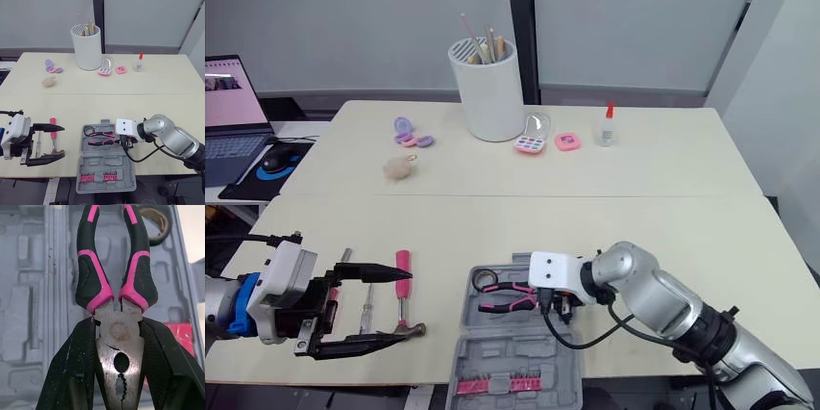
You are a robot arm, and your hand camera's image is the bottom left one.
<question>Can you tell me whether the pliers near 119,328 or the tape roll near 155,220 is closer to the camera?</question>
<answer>pliers</answer>
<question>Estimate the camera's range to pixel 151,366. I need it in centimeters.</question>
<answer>7</answer>
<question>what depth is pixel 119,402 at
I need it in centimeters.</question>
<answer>7</answer>
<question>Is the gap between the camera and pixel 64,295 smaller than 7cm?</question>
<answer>nope</answer>
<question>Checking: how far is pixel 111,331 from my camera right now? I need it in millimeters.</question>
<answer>82</answer>
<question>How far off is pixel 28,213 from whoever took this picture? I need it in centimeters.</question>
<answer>17</answer>
